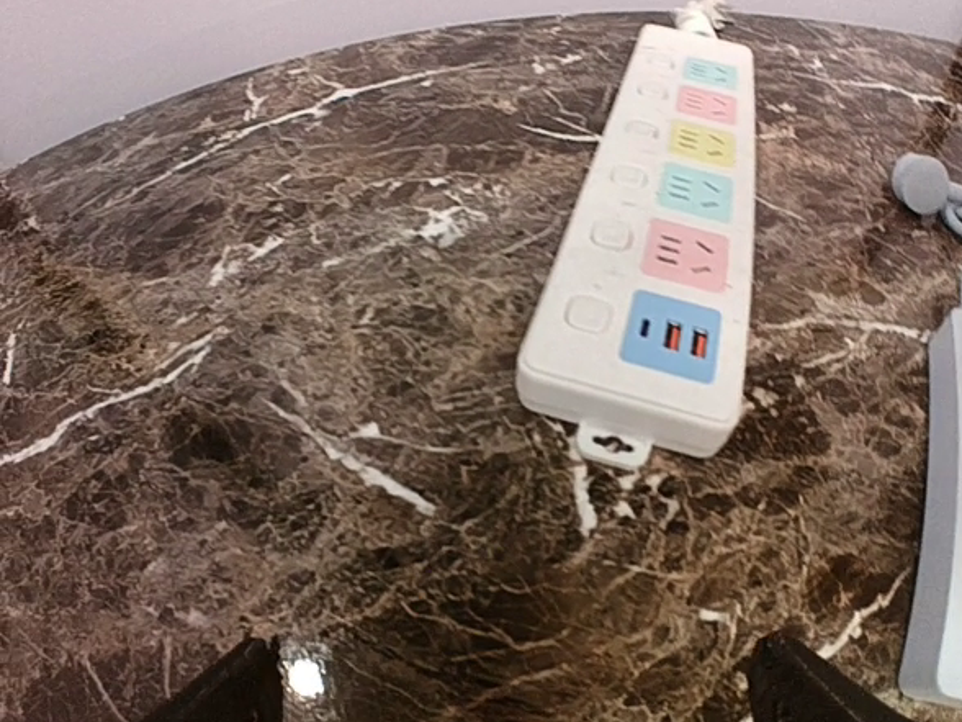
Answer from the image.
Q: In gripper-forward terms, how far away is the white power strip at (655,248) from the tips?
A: Something like 15.6 centimetres.
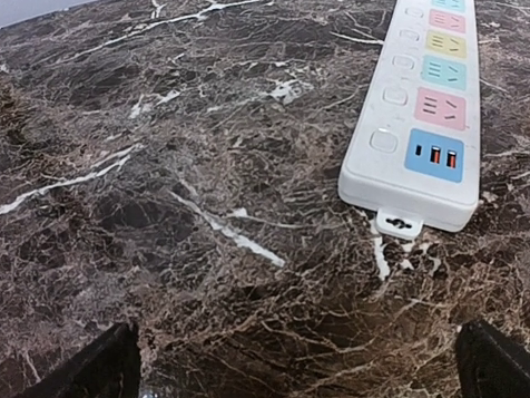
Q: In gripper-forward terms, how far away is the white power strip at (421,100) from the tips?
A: Something like 17.0 centimetres.
